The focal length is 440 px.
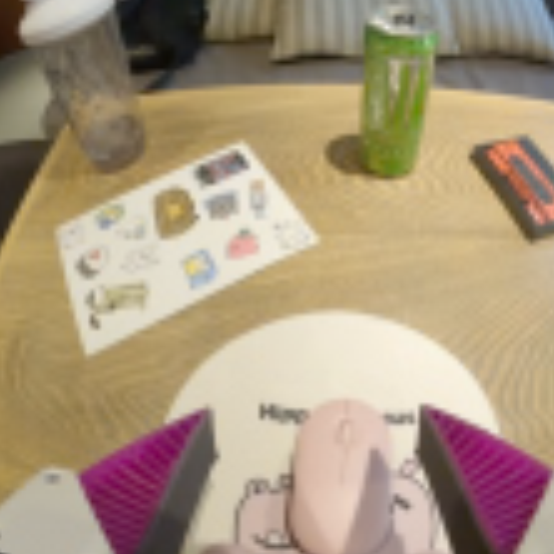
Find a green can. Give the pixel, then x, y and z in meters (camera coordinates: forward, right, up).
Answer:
[391,97], at (0.319, 0.091, 0.143)

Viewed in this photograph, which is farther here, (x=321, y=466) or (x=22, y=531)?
(x=321, y=466)

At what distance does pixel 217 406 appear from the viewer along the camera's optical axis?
29.0 centimetres

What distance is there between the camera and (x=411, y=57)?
0.937ft

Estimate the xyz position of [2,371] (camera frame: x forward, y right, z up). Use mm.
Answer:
(319, -241, -86)

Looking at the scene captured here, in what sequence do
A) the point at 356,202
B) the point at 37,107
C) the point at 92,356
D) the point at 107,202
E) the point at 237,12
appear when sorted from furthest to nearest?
the point at 37,107 → the point at 237,12 → the point at 107,202 → the point at 356,202 → the point at 92,356

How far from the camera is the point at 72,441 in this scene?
11.15 inches

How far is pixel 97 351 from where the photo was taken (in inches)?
12.77

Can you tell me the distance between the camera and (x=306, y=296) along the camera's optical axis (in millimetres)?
334

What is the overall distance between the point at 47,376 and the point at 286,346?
7.76 inches

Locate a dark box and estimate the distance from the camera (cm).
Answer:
(526, 182), 35.9 cm

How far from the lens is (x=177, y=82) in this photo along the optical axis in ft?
3.16

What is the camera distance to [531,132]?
42.1 cm

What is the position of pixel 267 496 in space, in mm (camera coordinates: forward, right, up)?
(252, -8, -139)

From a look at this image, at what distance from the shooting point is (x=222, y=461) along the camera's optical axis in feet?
0.88

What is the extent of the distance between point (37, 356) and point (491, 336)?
14.35 inches

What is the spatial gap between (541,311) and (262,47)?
98.8 cm

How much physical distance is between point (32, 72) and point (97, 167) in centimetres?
279.7

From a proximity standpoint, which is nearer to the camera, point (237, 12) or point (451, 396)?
point (451, 396)

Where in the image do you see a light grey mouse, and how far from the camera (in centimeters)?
(311, 491), 23.8 centimeters

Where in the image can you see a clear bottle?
(87, 77)
